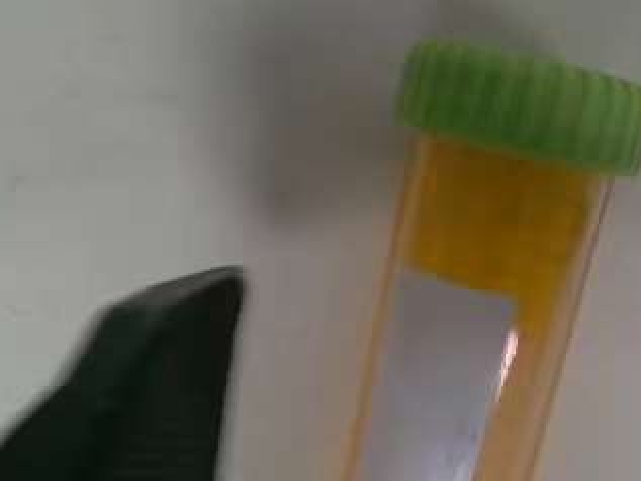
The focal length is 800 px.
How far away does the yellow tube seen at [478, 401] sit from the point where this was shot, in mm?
approx. 109 millimetres
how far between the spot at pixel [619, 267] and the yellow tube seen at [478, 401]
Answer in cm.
approx. 3.0 centimetres
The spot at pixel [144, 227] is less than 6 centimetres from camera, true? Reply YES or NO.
NO
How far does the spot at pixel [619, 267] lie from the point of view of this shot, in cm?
approx. 11.5 centimetres
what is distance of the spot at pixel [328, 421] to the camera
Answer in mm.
approx. 133 millimetres
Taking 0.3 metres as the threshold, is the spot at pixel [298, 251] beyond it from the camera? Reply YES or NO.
NO
